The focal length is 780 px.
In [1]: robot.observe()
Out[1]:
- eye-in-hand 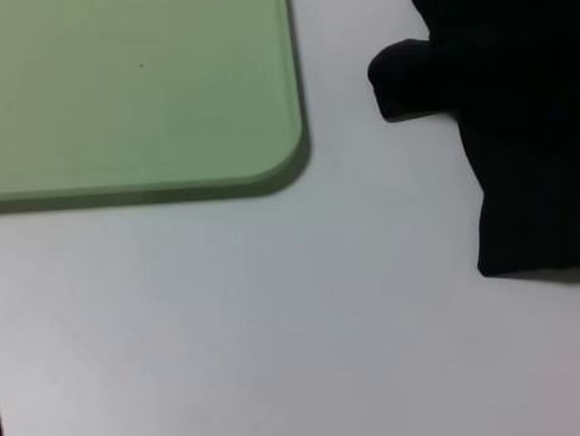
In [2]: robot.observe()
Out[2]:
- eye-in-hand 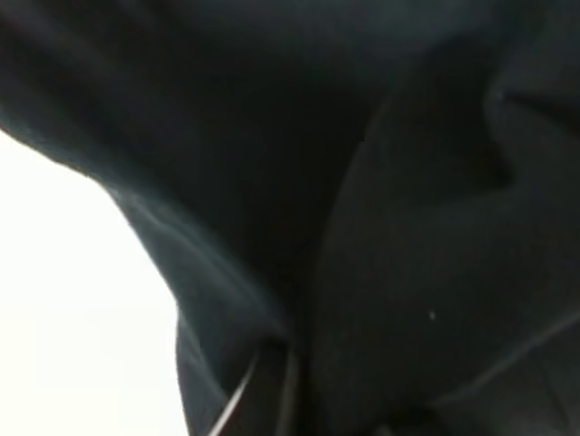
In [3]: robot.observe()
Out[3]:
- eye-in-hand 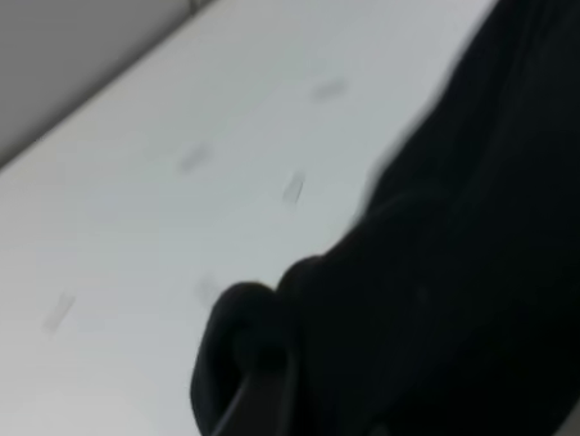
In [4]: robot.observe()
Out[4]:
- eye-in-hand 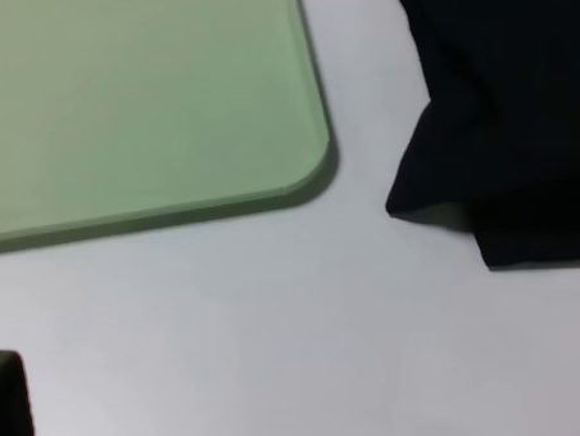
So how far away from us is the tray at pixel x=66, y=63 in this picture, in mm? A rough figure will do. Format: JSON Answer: {"value_mm": 449}
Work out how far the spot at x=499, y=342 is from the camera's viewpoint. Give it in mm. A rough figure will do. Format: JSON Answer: {"value_mm": 367}
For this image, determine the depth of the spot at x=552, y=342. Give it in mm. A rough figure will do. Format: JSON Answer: {"value_mm": 366}
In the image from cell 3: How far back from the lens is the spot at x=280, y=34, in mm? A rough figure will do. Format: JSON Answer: {"value_mm": 706}
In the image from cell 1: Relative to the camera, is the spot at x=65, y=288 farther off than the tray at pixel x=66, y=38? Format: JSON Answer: {"value": false}
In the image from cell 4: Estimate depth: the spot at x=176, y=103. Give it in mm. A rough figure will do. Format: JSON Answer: {"value_mm": 433}
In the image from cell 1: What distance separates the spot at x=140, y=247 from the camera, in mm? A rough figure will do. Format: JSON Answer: {"value_mm": 386}
